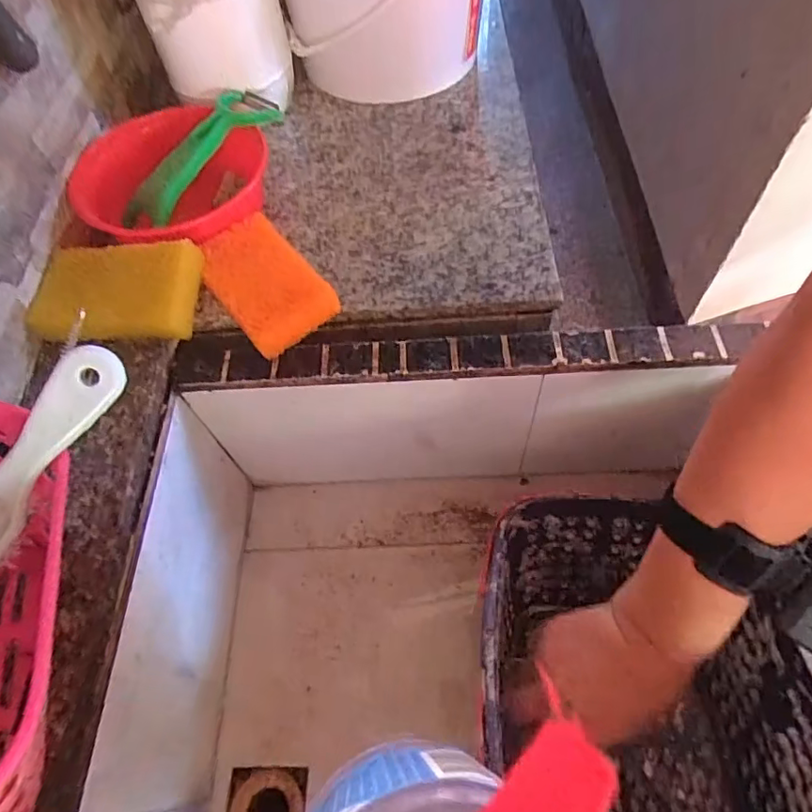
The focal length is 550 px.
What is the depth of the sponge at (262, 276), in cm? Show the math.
Edge pixels: (225, 230), (309, 334)
Physical span ~ 11.1 cm
Span in pixels = sqrt((309 - 225)**2 + (334 - 230)**2) = 134 px
Depth = focal length * physical span / span in pixels = 550 * 11.1 / 134 = 45.6 cm
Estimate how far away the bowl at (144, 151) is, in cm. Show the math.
Edge pixels: (70, 175), (265, 175)
Physical span ~ 18.2 cm
Span in pixels = 265 - 70 = 195 px
Depth = focal length * physical span / span in pixels = 550 * 18.2 / 195 = 51.3 cm
